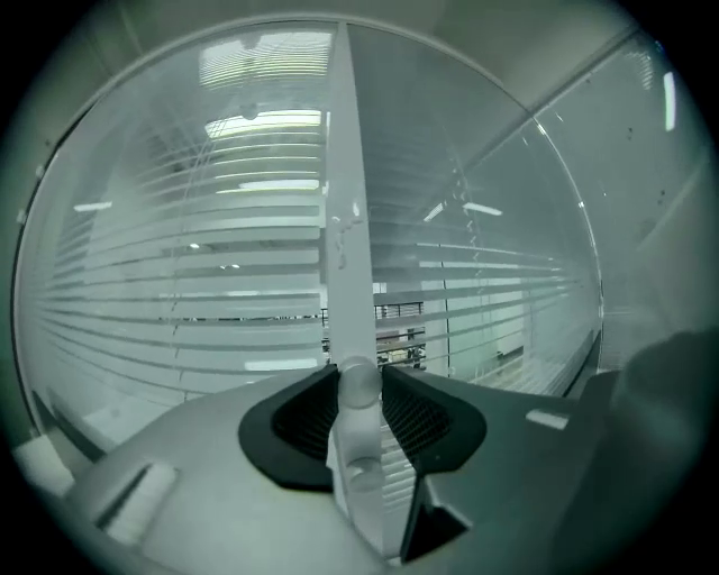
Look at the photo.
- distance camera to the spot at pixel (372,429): 10.7 centimeters
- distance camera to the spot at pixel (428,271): 17.1 centimeters
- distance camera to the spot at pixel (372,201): 16.2 centimeters
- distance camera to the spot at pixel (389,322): 15.4 centimeters
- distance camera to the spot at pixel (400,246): 16.5 centimeters
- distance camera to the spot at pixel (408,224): 16.9 centimeters
